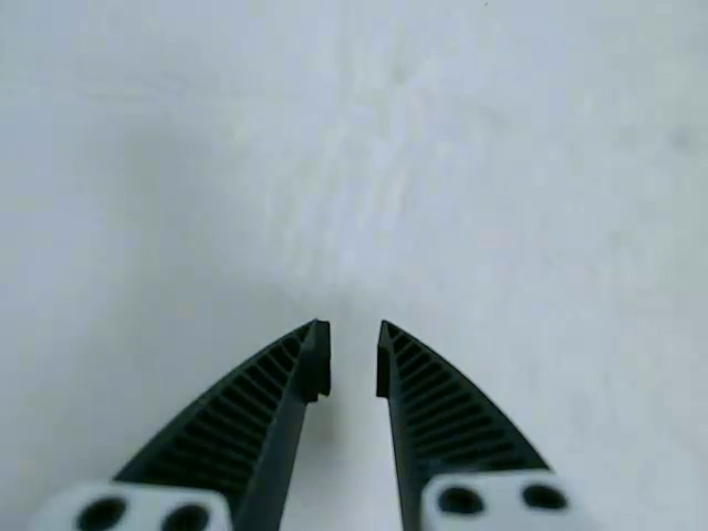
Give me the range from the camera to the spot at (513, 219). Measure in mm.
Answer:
153 millimeters
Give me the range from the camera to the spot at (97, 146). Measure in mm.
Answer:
186 millimeters
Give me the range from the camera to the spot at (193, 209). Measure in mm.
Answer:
173 millimeters
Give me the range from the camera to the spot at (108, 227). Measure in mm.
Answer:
177 millimeters
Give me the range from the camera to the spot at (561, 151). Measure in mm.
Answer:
156 millimeters
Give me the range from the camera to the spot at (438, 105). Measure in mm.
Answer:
166 millimeters
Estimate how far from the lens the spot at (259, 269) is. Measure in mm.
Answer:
164 millimeters
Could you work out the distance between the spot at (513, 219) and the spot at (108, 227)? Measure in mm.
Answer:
138 millimeters
